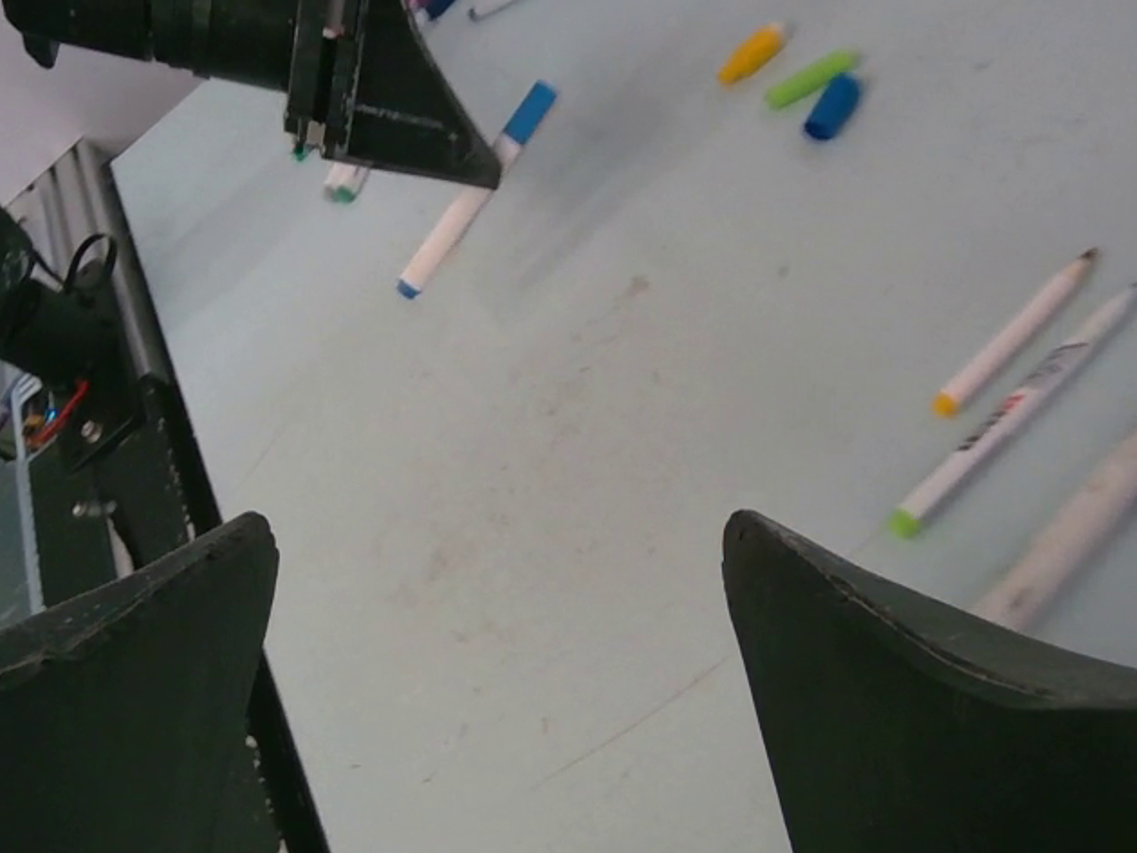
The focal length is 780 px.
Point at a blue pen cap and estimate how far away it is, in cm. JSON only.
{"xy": [834, 107], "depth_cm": 38.0}
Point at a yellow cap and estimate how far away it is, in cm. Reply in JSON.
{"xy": [755, 53], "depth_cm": 41.5}
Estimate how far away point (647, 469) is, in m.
0.352
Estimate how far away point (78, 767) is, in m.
0.081
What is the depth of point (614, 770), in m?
0.304
